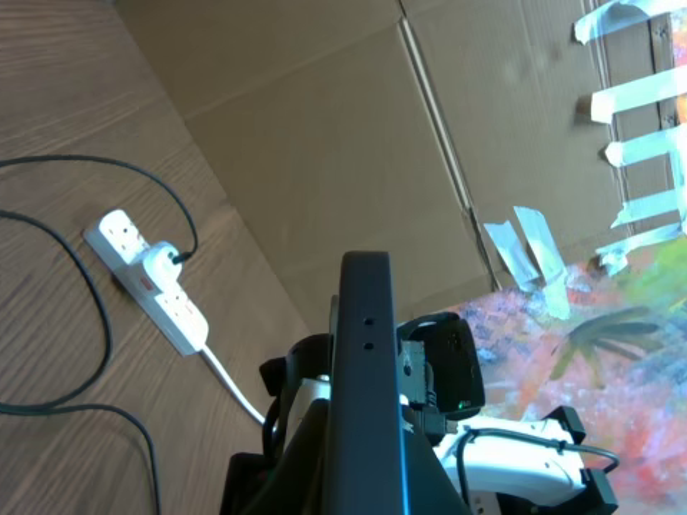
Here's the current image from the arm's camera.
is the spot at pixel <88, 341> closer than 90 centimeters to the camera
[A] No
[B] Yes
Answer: B
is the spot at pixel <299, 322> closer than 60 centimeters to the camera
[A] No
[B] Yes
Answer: A
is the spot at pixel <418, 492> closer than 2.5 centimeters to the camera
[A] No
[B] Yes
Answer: A
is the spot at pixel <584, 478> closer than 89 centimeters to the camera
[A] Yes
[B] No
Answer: A
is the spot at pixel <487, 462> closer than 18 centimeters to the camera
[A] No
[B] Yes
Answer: A
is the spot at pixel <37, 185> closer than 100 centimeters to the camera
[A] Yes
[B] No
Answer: A
